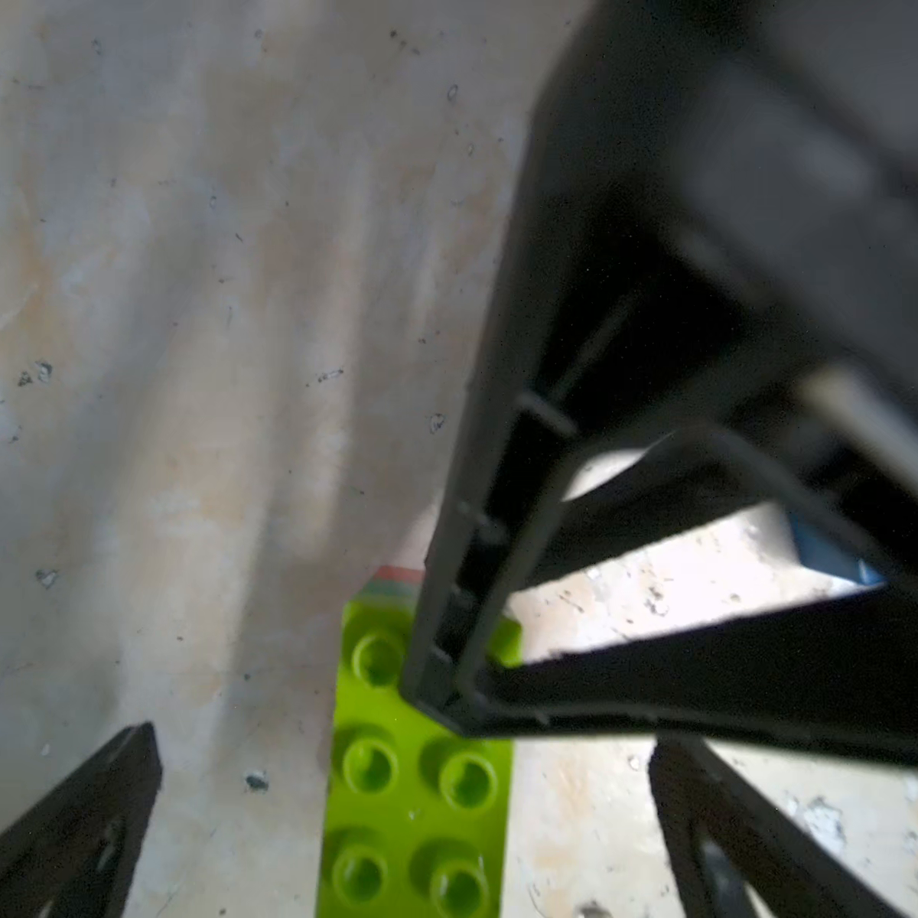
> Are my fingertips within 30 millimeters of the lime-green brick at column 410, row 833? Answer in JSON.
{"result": true}
